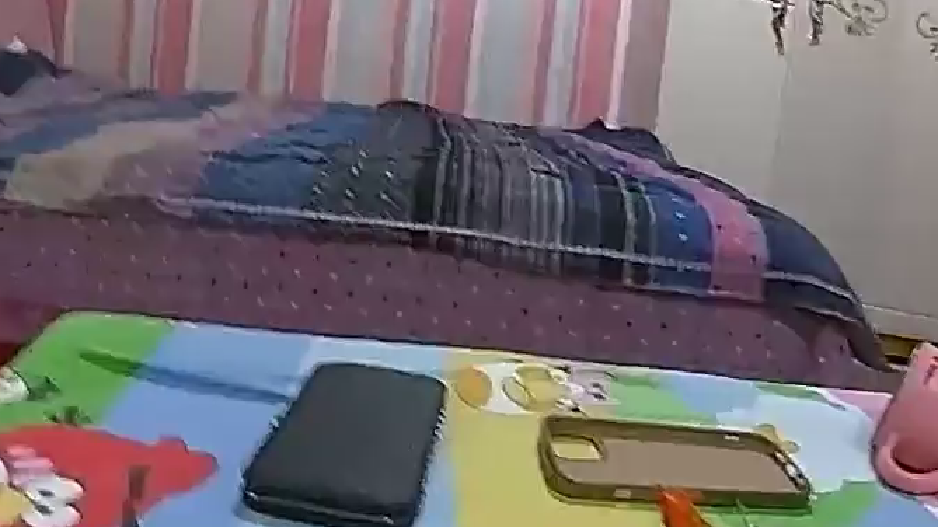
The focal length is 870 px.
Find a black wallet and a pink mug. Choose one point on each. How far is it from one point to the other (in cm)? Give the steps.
Black wallet: pixel (344, 459), depth ~ 40.9 cm
Pink mug: pixel (935, 426), depth ~ 46.0 cm
Difference across the image ~ 35.5 cm
Depth difference = 46.0 - 40.9 = 5.1 cm
Total distance = sqrt(difference across the image**2 + depth difference**2) = sqrt(35.5**2 + 5.1**2) = 35.9 cm
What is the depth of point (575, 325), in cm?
120.8
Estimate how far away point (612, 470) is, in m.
0.45
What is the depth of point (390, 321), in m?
1.23
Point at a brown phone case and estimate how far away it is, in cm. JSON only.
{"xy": [640, 459], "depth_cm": 46.6}
